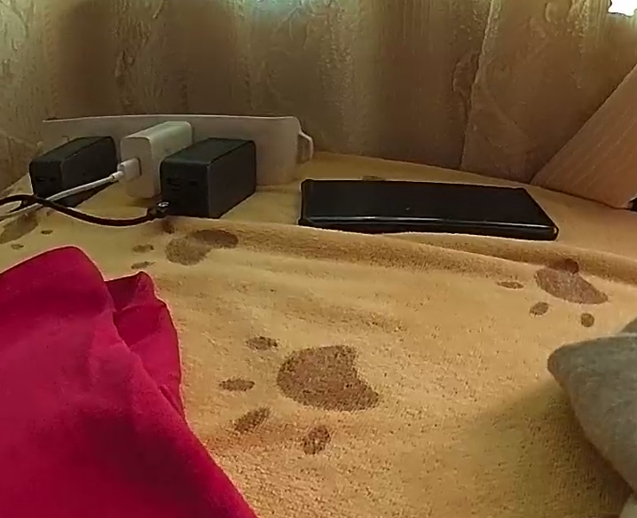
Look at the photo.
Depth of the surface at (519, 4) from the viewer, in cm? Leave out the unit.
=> 33
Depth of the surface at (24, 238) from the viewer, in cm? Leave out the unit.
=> 35
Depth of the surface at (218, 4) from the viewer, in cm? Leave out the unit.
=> 41
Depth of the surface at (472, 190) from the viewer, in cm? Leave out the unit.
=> 38
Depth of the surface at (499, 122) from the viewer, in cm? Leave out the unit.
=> 39
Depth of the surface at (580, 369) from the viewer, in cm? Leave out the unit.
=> 16
